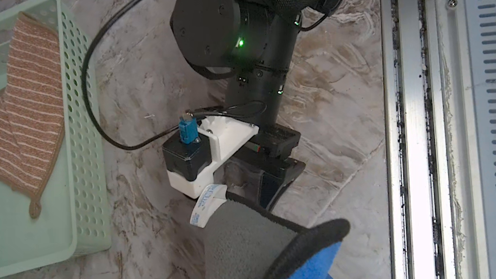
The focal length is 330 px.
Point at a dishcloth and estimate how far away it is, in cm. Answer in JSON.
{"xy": [15, 141], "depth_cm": 48.3}
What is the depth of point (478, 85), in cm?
36.4
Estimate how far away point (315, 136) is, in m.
0.397
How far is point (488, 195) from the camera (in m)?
0.339
